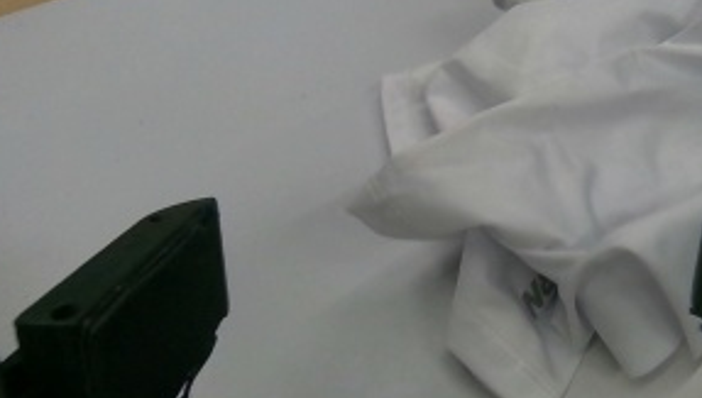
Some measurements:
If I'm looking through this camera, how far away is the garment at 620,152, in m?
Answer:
0.183
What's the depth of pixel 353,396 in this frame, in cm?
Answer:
17.8
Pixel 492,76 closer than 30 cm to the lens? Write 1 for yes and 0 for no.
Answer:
1
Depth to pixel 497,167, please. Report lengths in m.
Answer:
0.168
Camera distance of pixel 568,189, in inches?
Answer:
6.7
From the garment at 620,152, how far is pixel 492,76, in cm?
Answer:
6.2
